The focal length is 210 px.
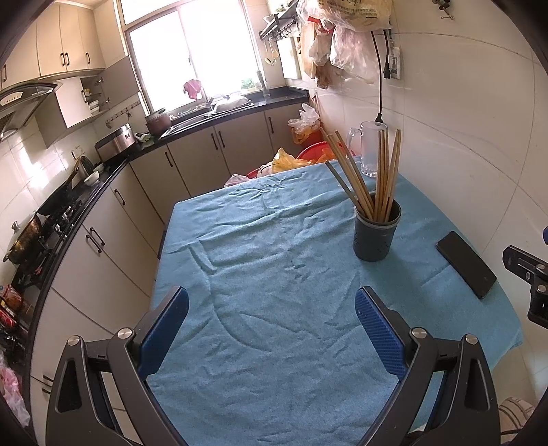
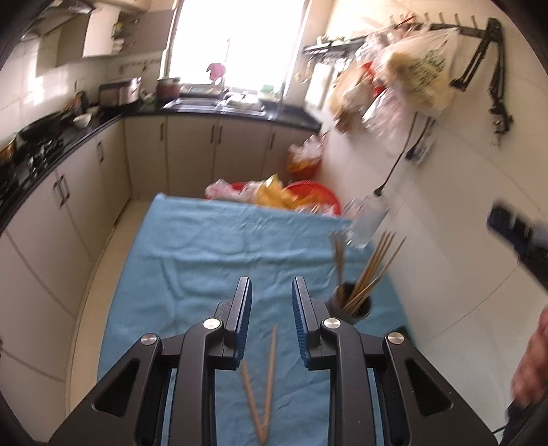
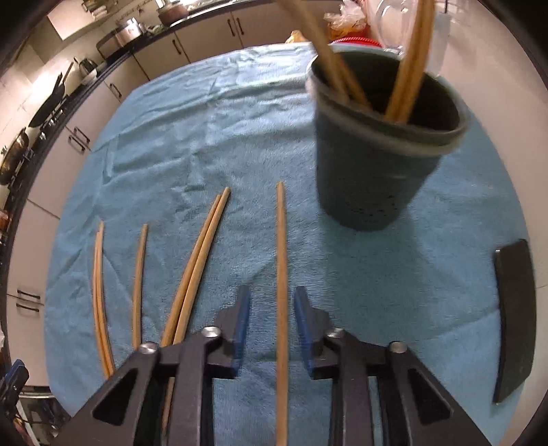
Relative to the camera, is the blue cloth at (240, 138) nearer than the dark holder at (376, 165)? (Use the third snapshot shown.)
no
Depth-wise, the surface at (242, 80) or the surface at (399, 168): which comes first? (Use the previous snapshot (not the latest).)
the surface at (399, 168)
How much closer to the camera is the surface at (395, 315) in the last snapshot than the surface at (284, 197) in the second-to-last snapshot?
85.1 cm
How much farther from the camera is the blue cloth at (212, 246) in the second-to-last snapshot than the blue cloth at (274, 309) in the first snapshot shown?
15.9 cm
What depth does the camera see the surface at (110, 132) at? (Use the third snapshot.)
28.5 cm
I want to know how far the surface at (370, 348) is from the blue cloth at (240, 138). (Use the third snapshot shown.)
20.5 cm
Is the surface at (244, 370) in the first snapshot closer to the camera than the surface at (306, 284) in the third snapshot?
no
